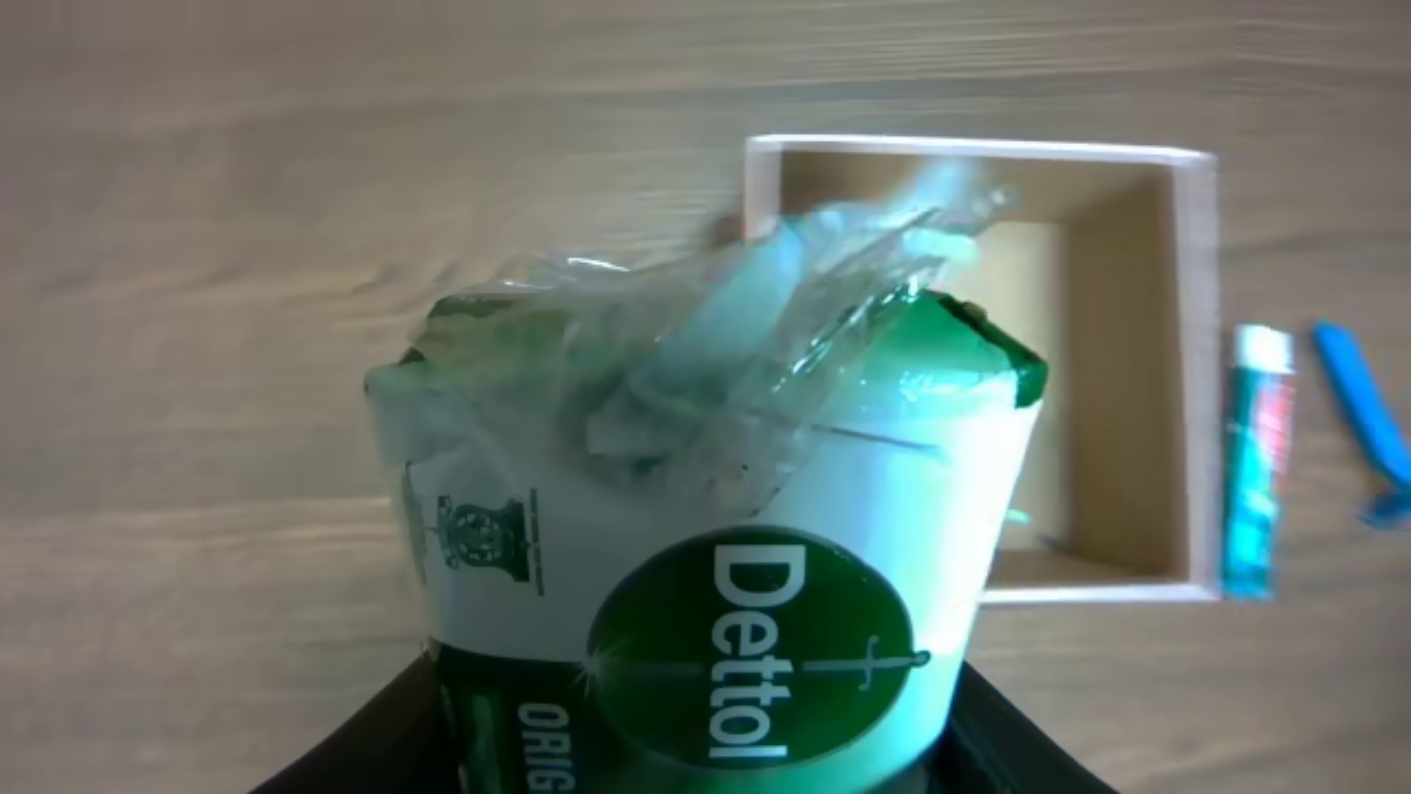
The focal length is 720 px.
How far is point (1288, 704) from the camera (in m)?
0.40
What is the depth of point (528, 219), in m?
0.38
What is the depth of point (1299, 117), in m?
0.41
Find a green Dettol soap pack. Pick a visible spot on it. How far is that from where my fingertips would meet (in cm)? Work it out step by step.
Where the fingertips would meet: at (701, 652), depth ~ 9.5 cm
Green Dettol soap pack: at (702, 442), depth ~ 5.7 cm
Forward = object depth - fingertip depth = 5.7 - 9.5 = -3.8 cm
Right of the fingertips ~ 0.0 cm
Down from the fingertips ~ -3.0 cm
Distance = sqrt(forward**2 + right**2 + down**2) = sqrt((-3.8)**2 + 0.0**2 + (-3.0)**2) = 4.8 cm
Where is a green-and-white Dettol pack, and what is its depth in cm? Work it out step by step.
Location: (684, 649)
Edges: (425, 600), (996, 532)
Size in the image = sqrt((996 - 425)**2 + (600 - 532)**2) = 575 px
True size ~ 5.1 cm
Depth = focal length * true size / size in the image = 720 * 5.1 / 575 = 6.4 cm
